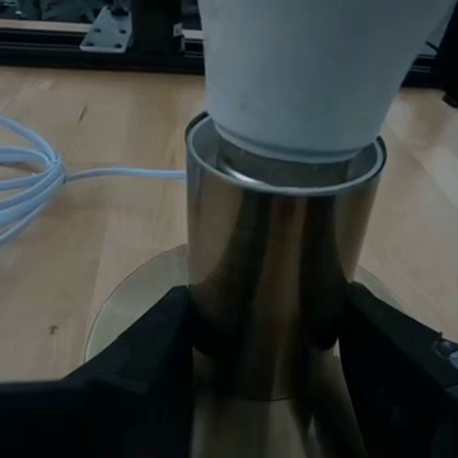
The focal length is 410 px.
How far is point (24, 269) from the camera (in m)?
0.230
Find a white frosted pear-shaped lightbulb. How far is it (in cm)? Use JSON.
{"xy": [309, 59], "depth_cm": 5.4}
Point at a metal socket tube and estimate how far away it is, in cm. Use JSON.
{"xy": [275, 234], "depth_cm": 7.0}
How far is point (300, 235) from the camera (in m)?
0.070
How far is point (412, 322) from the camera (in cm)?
8.1
